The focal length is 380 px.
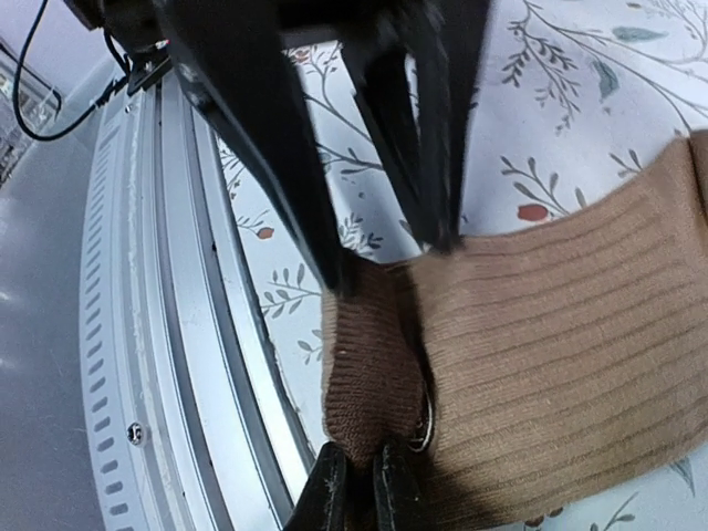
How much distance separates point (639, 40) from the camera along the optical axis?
0.393ft

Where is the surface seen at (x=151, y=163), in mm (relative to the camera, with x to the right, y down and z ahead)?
(-137, -67, 221)

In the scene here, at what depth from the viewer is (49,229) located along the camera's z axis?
0.876ft

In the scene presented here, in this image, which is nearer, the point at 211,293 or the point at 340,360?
the point at 340,360

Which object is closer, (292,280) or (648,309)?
(648,309)

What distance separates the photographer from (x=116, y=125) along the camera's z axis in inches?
11.03

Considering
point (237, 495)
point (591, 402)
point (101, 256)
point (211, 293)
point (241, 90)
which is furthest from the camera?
point (101, 256)

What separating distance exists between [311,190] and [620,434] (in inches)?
3.85

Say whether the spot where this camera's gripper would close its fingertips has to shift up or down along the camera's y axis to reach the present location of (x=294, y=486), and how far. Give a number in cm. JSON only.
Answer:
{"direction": "down", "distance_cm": 2.1}

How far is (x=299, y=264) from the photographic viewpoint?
0.141m

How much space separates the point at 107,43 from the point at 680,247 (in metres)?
0.480

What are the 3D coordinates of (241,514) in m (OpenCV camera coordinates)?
(-0.041, 0.090, 0.110)

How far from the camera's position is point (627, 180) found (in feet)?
0.338

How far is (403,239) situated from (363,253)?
1.5cm

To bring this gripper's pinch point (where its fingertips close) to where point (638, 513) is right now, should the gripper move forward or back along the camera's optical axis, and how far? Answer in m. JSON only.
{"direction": "back", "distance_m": 0.026}

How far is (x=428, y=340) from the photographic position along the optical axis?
10.7 cm

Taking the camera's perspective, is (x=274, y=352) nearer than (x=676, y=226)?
No

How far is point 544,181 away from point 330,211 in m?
0.081

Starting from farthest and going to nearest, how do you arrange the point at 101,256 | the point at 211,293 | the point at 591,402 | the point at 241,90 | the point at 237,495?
the point at 101,256 > the point at 211,293 > the point at 237,495 > the point at 591,402 > the point at 241,90

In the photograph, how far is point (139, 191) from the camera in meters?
0.211

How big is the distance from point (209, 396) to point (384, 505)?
94 mm

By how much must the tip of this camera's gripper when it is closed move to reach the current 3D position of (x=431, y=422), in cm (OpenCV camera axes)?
(2.0, -0.8, 0.4)

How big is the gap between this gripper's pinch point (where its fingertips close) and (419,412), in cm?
2.0

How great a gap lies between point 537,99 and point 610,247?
70 millimetres

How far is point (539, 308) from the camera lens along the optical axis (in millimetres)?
99

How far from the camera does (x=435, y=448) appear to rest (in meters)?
0.094

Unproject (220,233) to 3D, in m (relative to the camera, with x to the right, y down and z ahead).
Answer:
(-0.062, -0.013, 0.165)
